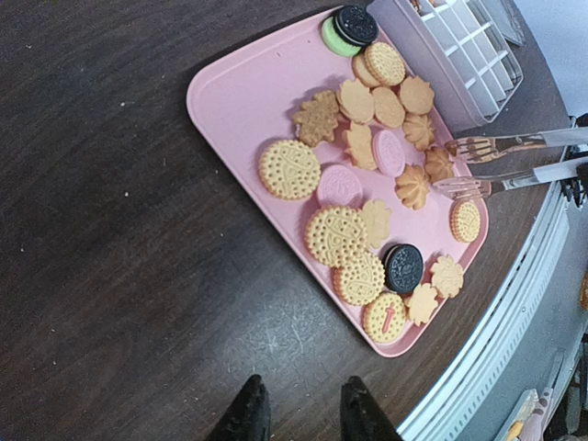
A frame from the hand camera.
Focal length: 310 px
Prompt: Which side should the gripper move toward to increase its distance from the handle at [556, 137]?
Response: left

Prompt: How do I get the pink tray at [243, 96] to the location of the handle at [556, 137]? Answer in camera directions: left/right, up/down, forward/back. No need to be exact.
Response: right by 26 centimetres, down by 3 centimetres, back by 3 centimetres

